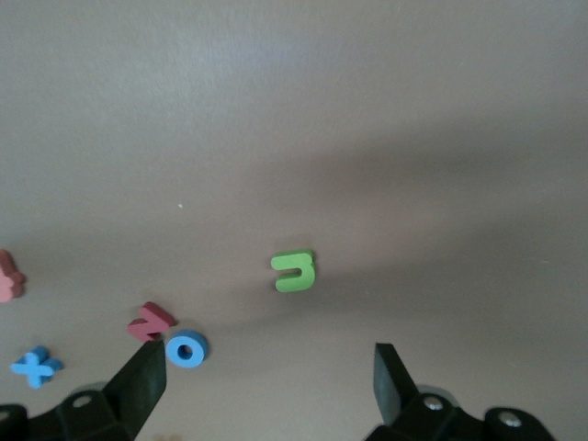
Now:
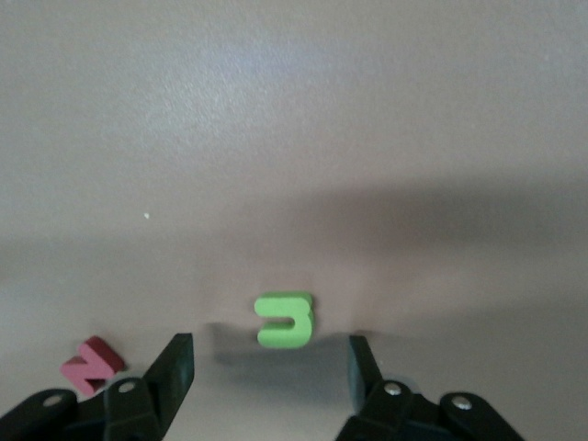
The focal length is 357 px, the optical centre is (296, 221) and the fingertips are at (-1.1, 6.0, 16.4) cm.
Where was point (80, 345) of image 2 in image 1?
[140, 309]
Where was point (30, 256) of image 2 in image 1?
[89, 247]
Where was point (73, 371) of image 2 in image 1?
[137, 329]
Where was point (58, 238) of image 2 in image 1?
[109, 230]
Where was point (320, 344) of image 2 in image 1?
[322, 285]
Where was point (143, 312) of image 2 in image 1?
[185, 279]
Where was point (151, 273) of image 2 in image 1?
[187, 248]
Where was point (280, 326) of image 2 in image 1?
[291, 275]
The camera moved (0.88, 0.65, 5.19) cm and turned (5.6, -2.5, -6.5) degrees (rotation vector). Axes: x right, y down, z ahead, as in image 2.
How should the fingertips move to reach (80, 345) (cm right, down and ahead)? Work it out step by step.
Match in image 1: (140, 309)
Lens distortion: small
Without the rotation = (140, 309) rotated by (-5.6, 2.5, 6.5) degrees = (143, 327)
Parallax in x = 143 − 80 = 63 px
Pixels from centre = 143 − 296 = -153 px
Depth = (focal length × move right − pixels from centre × move ahead) / parallax = (357 × 0.88 − (-153) × 5.19) / 63 = (314.16 − (-794.07)) / 63 = 1108.23 / 63 = 17.6 cm
Right of the camera ≈ -10.8 cm
Down from the camera ≈ 6.2 cm
From the fingertips = (right, down, depth) − fingertips = (-10.8, 6.2, 17.6) − (-1.1, 6.0, 16.4) = (-9.7, 0.2, 1.2) cm
Would closing now pinch that exact spot? no
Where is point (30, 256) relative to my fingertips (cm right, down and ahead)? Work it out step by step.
Match in image 1: (89, 247)
Lens distortion: small
Without the rotation = (89, 247) rotated by (-5.6, 2.5, 6.5) degrees = (104, 259)
Parallax in x = 104 − 30 = 74 px
Pixels from centre = 104 − 296 = -192 px
Depth = (focal length × move right − pixels from centre × move ahead) / parallax = (357 × 0.88 − (-192) × 5.19) / 74 = (314.16 − (-996.48)) / 74 = 1310.64 / 74 = 17.7 cm
Right of the camera ≈ -13.4 cm
Down from the camera ≈ 1.8 cm
From the fingertips = (right, down, depth) − fingertips = (-13.4, 1.8, 17.7) − (-1.1, 6.0, 16.4) = (-12.3, -4.2, 1.3) cm
Would closing now pinch that exact spot? no
